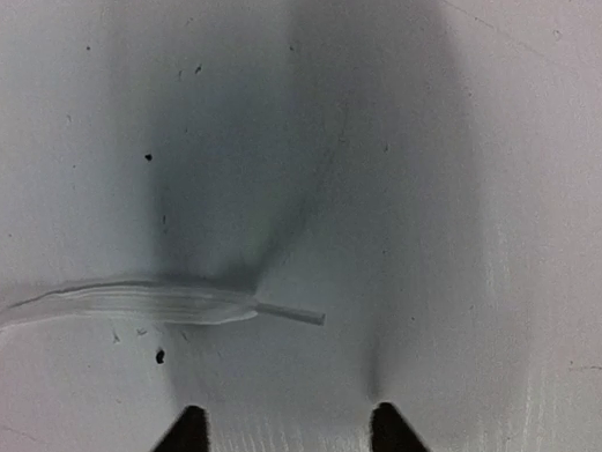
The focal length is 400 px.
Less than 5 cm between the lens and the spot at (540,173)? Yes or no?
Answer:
no
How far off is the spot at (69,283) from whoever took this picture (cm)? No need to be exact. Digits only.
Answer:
12
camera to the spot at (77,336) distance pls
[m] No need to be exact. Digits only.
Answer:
0.12
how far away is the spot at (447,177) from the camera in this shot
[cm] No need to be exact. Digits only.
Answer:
9
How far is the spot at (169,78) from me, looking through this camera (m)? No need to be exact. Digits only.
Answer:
0.10
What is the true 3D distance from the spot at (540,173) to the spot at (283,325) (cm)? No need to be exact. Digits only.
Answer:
8
